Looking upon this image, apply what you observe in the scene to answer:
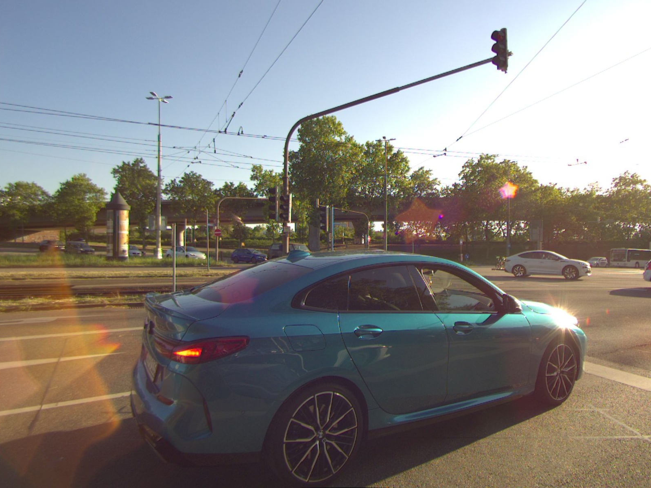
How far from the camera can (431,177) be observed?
3013 inches

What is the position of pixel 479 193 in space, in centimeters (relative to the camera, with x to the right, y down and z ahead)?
(2618, -828, 6674)

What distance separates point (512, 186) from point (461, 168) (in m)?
11.9

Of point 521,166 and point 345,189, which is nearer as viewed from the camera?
point 345,189

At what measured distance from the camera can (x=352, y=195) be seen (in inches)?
2191

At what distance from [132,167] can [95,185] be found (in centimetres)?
1133

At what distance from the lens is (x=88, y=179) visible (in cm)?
7812

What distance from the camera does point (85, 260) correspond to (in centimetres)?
2883

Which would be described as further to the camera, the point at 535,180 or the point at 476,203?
the point at 535,180

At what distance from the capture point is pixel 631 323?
7883 mm

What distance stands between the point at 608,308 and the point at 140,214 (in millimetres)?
73909

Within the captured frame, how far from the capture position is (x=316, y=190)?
47736mm

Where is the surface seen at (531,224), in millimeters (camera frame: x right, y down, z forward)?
(29257, -2668, 55109)

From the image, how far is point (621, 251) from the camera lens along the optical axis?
5699 cm

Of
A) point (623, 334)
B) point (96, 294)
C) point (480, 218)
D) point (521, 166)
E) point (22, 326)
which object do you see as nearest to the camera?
point (623, 334)

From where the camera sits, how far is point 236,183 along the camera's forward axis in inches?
2318

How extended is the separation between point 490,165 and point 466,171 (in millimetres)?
4727

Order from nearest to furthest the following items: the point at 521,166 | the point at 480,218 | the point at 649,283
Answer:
the point at 649,283 < the point at 480,218 < the point at 521,166

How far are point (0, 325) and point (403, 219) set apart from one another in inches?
2852

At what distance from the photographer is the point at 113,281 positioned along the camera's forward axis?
632 inches

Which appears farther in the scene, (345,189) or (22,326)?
(345,189)

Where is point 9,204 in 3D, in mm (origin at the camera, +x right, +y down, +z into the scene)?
(-62514, -7564, 83566)

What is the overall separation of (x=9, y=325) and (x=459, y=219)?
6998 centimetres
